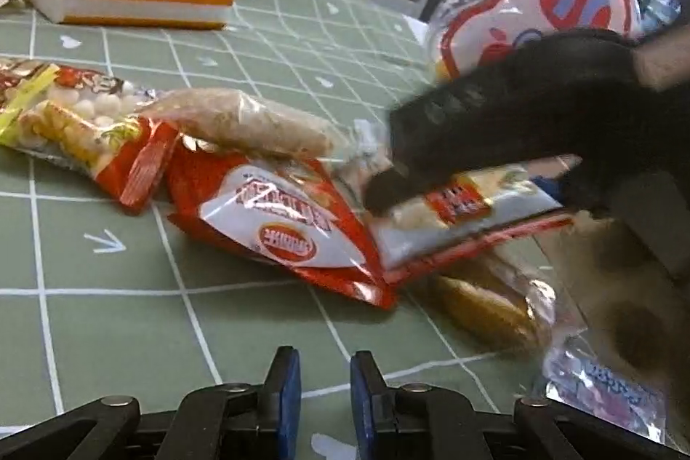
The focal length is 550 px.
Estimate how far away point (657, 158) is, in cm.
14.0
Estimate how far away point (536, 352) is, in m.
0.231
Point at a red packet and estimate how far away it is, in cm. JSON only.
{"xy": [277, 209], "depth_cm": 20.8}
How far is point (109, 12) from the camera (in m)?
0.344
